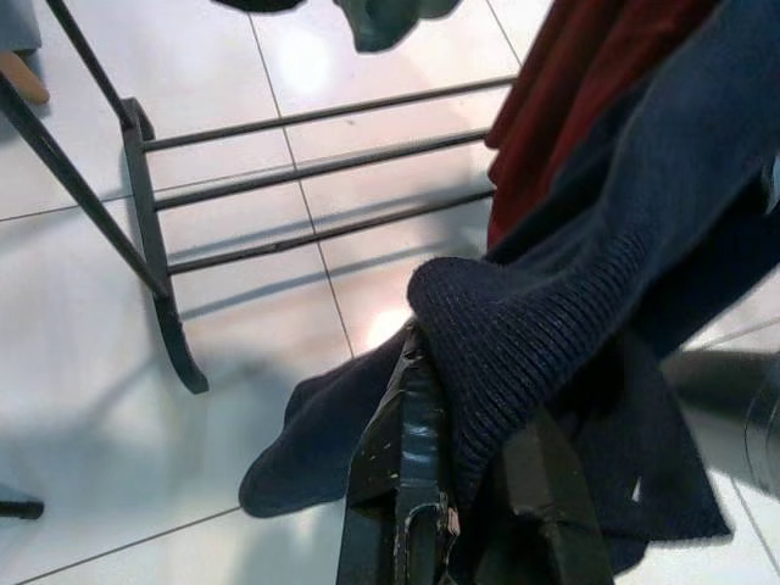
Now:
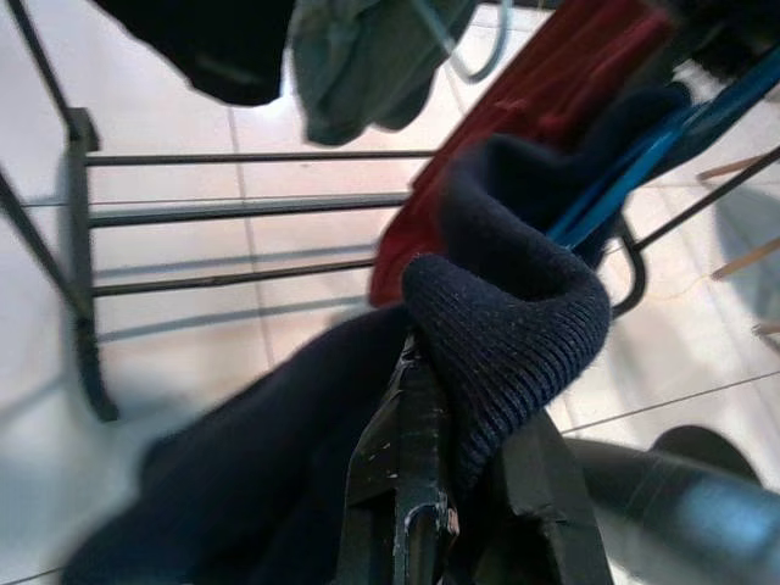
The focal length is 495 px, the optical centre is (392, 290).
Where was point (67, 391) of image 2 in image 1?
[160, 369]
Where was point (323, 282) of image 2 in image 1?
[383, 234]
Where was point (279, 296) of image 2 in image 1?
[343, 255]
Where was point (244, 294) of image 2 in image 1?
[309, 256]
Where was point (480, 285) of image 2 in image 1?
on the gripper
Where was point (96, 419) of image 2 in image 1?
[190, 393]
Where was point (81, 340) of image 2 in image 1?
[164, 319]
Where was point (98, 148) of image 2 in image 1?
[150, 134]
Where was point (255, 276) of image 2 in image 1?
[316, 236]
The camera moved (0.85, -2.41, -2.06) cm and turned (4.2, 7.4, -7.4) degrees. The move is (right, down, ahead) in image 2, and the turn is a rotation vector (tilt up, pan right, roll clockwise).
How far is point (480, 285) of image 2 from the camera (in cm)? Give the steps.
In image 1: it moves with the camera, so can't triangulate
Estimated depth ~ 8.3 cm
